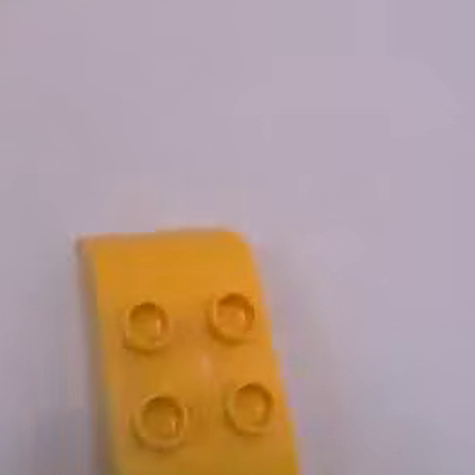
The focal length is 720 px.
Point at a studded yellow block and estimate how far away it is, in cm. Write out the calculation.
Position in the image: (198, 435)
Edges: (101, 406), (282, 384)
Size in the image = √((282 - 101)² + (406 - 384)²) = 182 px
Real size ≈ 3.2 cm
Depth = focal length · real size / size in the image = 720 · 3.2 / 182 = 12.7 cm
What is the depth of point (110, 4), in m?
0.185
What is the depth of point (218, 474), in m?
0.118
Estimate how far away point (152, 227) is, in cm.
16.0
